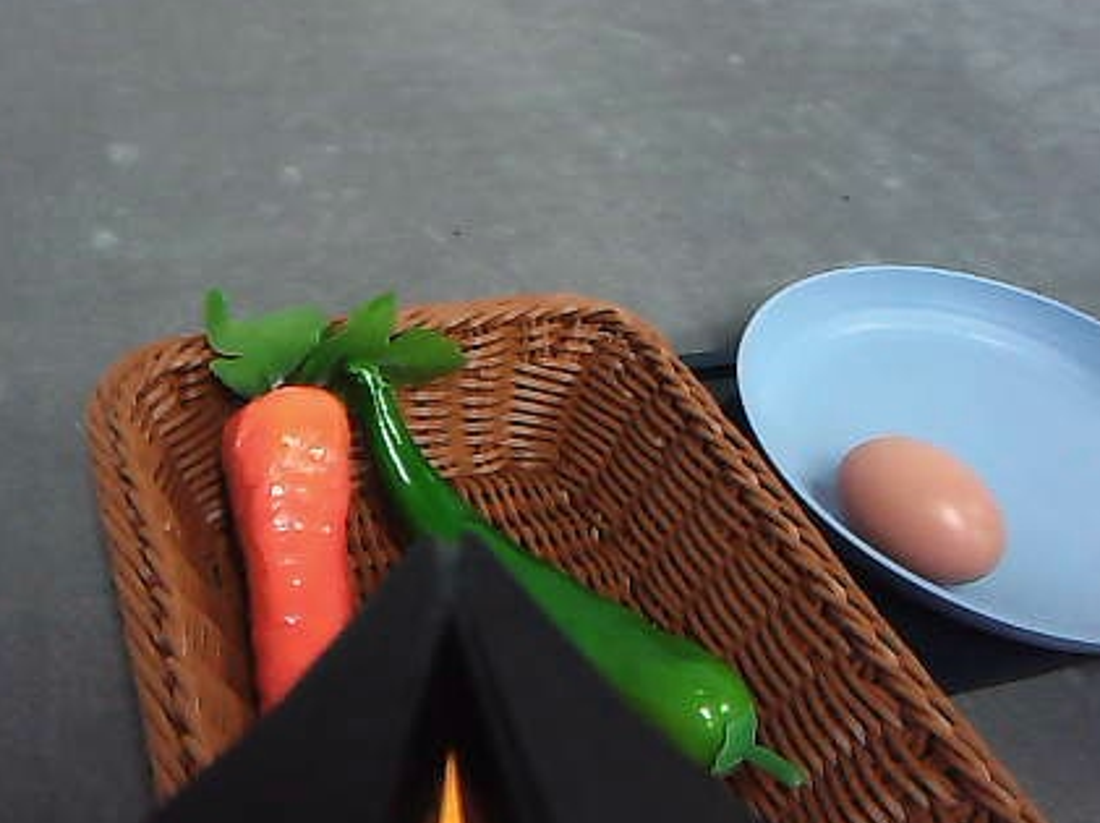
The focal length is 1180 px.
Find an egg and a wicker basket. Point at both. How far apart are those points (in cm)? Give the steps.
Egg: pixel (915, 502), depth ~ 40.7 cm
Wicker basket: pixel (573, 424), depth ~ 42.9 cm
Offset across the image ~ 11.7 cm
Depth offset = 42.9 - 40.7 = 2.2 cm
Straight-line distance = sqrt(offset across the image**2 + depth offset**2) = sqrt(11.7**2 + 2.2**2) = 11.9 cm
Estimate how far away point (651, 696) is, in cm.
32.4
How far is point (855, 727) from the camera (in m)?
0.321
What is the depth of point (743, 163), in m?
0.666
